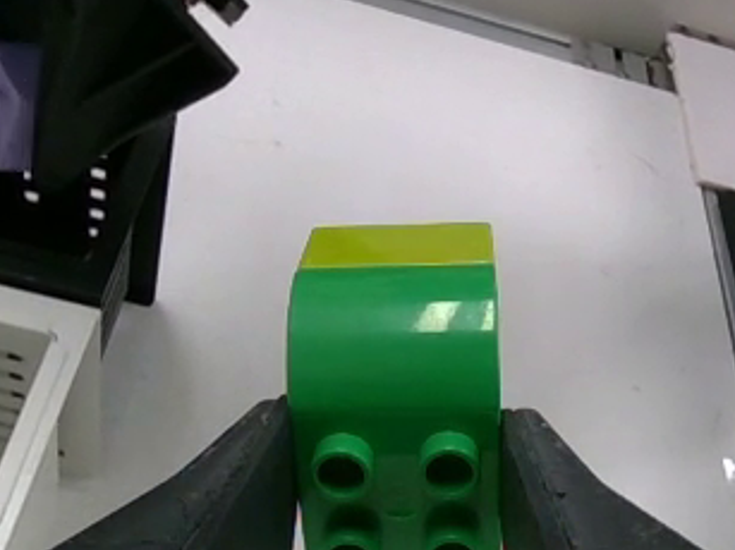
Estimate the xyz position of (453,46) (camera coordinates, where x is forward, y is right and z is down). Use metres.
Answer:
(0.725, 0.067, -0.175)

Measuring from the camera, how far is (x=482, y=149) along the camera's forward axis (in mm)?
654

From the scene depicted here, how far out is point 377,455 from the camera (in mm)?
140

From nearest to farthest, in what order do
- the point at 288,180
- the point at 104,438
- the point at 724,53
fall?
1. the point at 104,438
2. the point at 288,180
3. the point at 724,53

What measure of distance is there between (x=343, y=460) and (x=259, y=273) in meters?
0.40

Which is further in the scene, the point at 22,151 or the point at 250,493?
the point at 22,151

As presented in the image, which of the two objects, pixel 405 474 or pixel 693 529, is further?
pixel 693 529

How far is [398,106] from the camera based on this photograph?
2.171 ft

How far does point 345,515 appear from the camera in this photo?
143 mm

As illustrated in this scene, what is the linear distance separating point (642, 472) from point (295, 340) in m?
0.42

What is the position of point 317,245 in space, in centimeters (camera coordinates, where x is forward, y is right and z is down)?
(15.5, -0.8, -0.5)

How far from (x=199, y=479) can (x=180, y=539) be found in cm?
1.9

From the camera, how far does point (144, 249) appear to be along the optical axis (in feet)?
1.54

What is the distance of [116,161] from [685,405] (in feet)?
1.15

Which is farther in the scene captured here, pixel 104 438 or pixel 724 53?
pixel 724 53

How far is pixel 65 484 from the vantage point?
42.7cm

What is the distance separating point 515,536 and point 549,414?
415 millimetres

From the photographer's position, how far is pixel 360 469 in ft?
0.46

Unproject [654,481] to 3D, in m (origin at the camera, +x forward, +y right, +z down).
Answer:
(0.507, 0.160, 0.115)

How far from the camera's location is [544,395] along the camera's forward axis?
0.53 meters

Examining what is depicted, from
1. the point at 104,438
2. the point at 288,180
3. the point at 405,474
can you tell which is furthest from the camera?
the point at 288,180

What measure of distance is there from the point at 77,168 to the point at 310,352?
0.720ft

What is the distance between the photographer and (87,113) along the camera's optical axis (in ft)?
1.04
